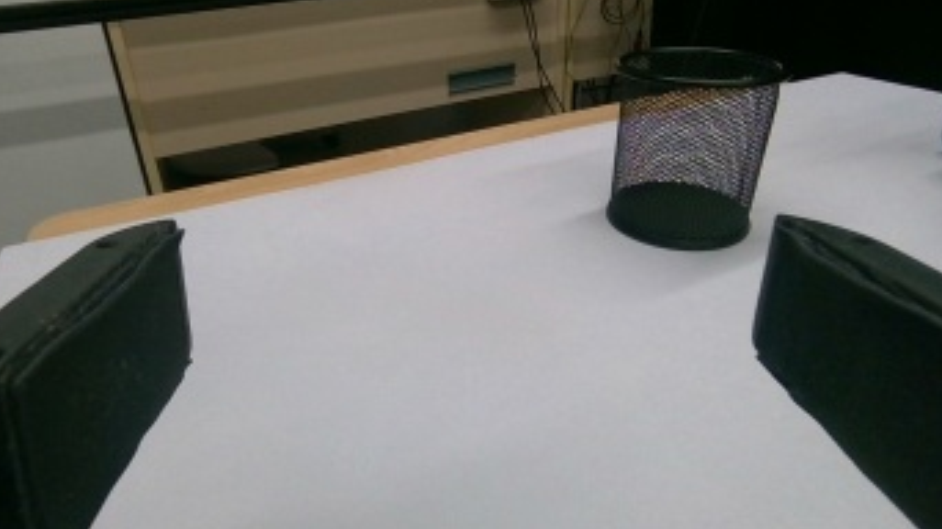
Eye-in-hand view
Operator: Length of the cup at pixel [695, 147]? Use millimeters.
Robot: roughly 127 millimeters
